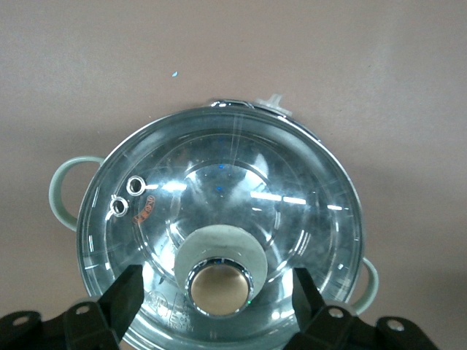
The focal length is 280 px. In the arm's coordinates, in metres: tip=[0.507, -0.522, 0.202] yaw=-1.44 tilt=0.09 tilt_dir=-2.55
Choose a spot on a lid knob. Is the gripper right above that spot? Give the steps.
Lid knob: pixel (217, 286)
Going straight down, the gripper lands at: (218, 273)
Error right in the picture ~ -0.001 m
Error up in the picture ~ -0.009 m
Picture right, in the arm's axes = (cos(yaw), sin(yaw)) = (cos(-1.44), sin(-1.44)) = (0.130, -0.991)
Picture up, in the arm's axes = (-sin(yaw), cos(yaw)) = (0.991, 0.130)
Move = error right * picture right + error up * picture up = -0.001 * (0.130, -0.991) + (-0.009) * (0.991, 0.130) = (-0.009, 0.000) m
Target = tip + move = (0.507, -0.522) + (-0.009, 0.000) = (0.498, -0.522) m
Length of the move = sqrt((-0.009)**2 + 0.000**2) = 0.009 m
Lined up (within 0.02 m)? 0.009 < 0.02, so yes
